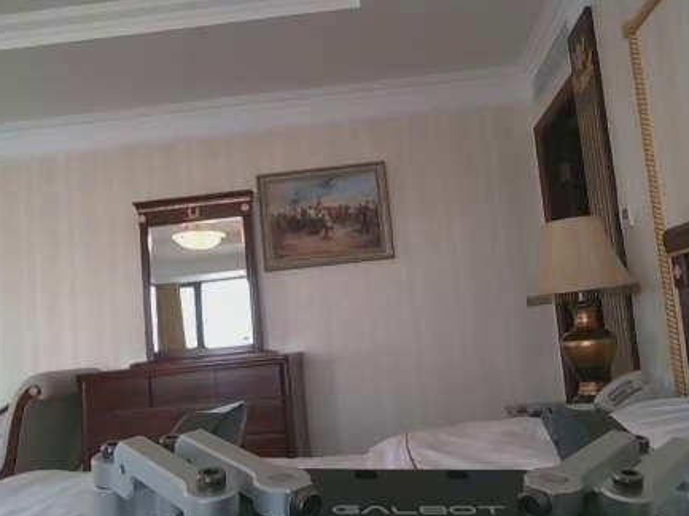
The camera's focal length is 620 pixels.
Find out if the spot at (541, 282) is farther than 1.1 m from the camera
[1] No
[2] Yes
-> 2
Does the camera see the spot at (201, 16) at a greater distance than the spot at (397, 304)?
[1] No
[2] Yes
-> 1
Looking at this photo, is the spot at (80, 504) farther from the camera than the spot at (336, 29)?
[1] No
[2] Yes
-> 1
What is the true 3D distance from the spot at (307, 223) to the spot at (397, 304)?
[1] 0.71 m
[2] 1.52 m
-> 1
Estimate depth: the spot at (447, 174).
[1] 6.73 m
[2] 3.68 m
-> 2
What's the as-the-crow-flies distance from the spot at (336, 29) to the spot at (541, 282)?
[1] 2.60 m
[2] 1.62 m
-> 2
